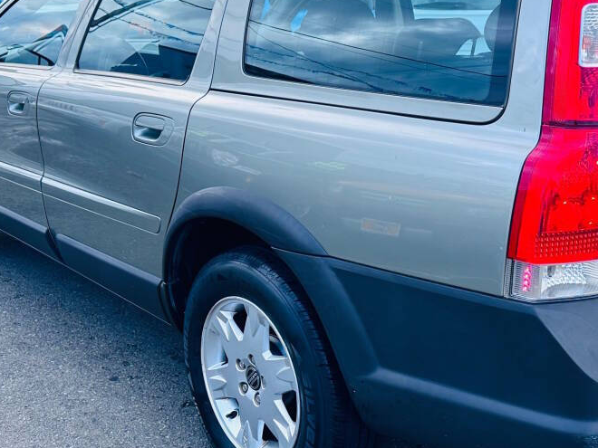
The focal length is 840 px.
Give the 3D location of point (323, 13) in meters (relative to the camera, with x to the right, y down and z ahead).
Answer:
(0.07, -0.62, 2.45)

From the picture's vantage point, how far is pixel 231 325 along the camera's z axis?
270cm

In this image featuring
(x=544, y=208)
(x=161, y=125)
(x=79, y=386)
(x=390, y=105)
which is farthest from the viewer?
(x=79, y=386)

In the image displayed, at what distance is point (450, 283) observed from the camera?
1.94 m

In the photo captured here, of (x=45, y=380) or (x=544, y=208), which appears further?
(x=45, y=380)

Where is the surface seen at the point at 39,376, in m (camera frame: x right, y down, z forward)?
(-1.05, 0.62, 3.62)

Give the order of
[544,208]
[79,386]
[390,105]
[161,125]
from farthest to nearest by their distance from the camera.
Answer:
[79,386] → [161,125] → [390,105] → [544,208]

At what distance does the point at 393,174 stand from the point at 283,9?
2.61 ft

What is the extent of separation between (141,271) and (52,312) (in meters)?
1.34

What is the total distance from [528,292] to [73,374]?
2346mm

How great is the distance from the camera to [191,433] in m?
3.12

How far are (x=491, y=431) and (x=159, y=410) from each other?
1.67 m

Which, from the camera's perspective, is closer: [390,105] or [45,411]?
[390,105]

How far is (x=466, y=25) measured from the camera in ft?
6.74

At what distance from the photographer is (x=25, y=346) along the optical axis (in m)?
3.92

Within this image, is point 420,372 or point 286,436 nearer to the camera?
point 420,372

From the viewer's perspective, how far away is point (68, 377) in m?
3.59

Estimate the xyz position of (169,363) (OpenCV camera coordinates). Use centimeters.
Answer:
(-54, 60, 372)

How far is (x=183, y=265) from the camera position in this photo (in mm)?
2955

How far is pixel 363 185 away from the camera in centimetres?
211

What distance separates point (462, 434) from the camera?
204 cm

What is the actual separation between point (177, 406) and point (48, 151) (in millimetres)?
1189

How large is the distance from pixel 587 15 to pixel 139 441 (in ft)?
7.04
